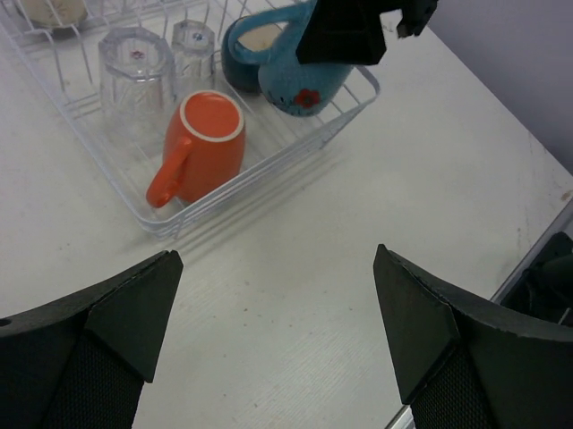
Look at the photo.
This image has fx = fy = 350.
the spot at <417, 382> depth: 9.7 cm
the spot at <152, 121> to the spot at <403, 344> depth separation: 28.1 cm
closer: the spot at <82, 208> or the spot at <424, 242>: the spot at <82, 208>
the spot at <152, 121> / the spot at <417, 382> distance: 38.3 cm
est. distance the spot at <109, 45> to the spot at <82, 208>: 16.6 cm
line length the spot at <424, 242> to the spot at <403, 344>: 39.1 cm
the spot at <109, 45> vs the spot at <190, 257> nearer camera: the spot at <109, 45>
